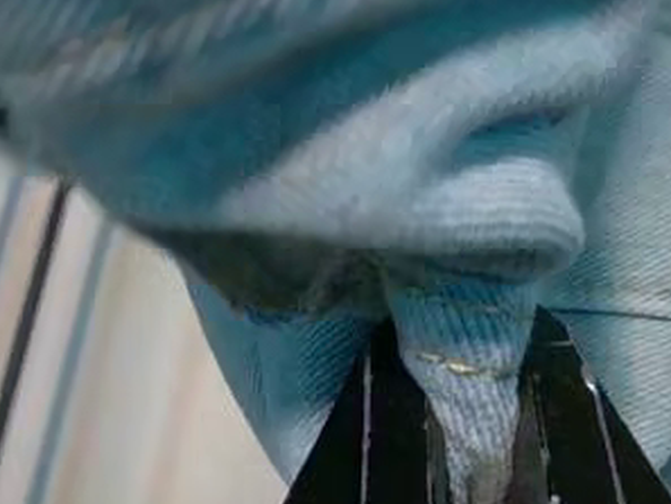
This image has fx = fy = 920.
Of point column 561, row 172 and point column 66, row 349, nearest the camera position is point column 561, row 172.
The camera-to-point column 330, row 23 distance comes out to 0.063 metres.
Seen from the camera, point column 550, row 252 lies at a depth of 0.074 metres.
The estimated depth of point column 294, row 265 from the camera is 0.084 metres.
